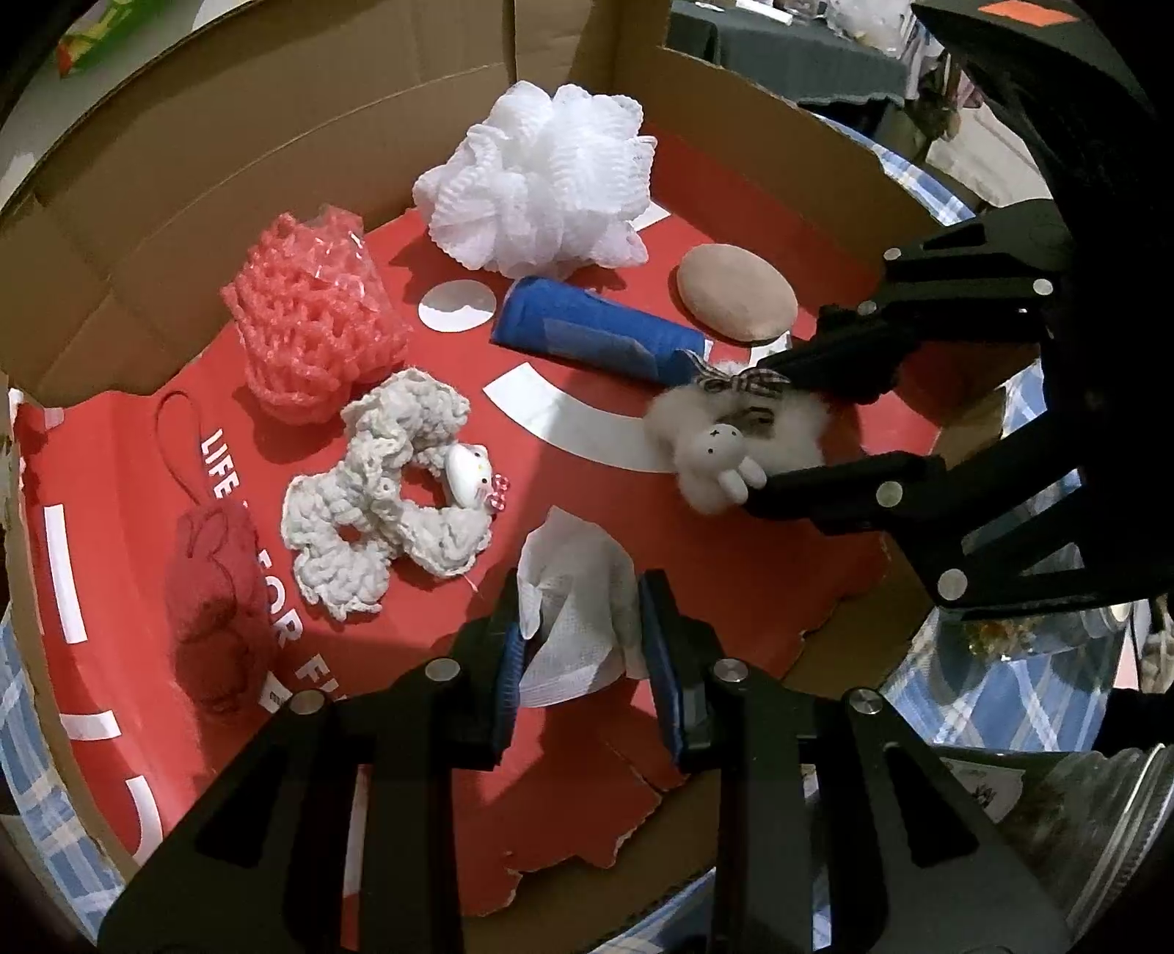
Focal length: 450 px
Let's figure out how wide the blue roll is. (in inches) No need to be exact. Just the number.
1
Which is nearer in depth, the crumpled white tissue or the blue roll?
crumpled white tissue
I'd like to know the distance between the grey crochet scrunchie at (x=381, y=485) and the blue roll at (x=594, y=335). (in inches) No need to be exact. Just the number.
3
